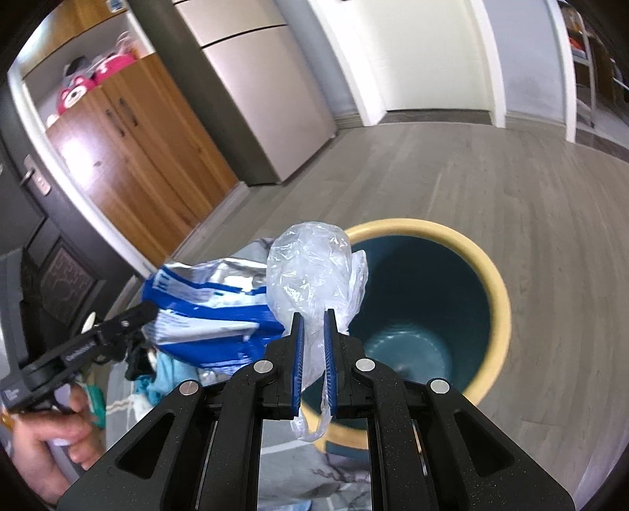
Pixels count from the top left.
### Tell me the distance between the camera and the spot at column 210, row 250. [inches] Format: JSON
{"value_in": 38.9}

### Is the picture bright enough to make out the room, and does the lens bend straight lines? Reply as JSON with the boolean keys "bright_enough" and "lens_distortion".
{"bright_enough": true, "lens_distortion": true}

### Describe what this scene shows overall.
A black gripper is in the foreground of an indoor room with a grey wood-look floor, and a person's hand is visible at the lower left. Ahead of it are crumpled plastic packaging and a dark round container with a yellowish rim. Wooden cabinets, a tall silver and grey appliance and white door frames stand in the background.

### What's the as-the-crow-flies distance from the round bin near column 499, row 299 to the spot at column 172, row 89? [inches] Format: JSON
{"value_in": 49.1}

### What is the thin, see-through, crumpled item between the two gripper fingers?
It is a clear plastic bag.

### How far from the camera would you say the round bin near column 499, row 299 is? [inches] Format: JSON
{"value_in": 6.8}

